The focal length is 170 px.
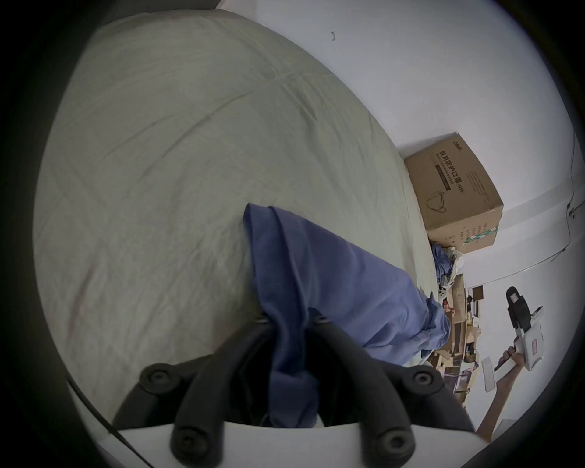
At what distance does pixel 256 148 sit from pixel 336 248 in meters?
0.109

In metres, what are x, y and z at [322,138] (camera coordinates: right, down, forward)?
(0.042, -0.138, 0.221)

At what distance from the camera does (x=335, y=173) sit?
0.211 m

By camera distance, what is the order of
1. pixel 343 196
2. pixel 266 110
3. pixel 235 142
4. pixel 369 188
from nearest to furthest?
pixel 235 142 → pixel 266 110 → pixel 343 196 → pixel 369 188

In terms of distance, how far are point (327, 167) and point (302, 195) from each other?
0.074m

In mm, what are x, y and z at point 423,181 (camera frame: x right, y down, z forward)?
(806, -332, 842)

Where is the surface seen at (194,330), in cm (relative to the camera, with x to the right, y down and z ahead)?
(-5.1, 5.0, 7.1)

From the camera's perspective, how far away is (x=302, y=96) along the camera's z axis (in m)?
0.236

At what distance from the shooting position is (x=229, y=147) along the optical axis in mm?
118

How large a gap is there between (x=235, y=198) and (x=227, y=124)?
0.074 metres

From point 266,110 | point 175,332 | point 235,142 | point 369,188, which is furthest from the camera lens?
point 369,188

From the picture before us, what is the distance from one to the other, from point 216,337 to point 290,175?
5.53 inches

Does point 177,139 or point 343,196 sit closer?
point 177,139

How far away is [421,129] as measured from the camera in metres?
0.773

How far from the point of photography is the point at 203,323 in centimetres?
7.5

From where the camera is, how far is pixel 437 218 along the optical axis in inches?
27.82

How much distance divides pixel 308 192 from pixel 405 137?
3.880 feet

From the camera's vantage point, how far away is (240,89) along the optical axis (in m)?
0.146

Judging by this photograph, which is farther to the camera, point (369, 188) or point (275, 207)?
point (369, 188)

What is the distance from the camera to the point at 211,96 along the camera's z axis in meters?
0.119

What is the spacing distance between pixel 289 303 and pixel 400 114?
1.190m

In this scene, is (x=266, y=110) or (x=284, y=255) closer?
(x=284, y=255)

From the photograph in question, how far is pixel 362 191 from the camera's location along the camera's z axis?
0.824 ft
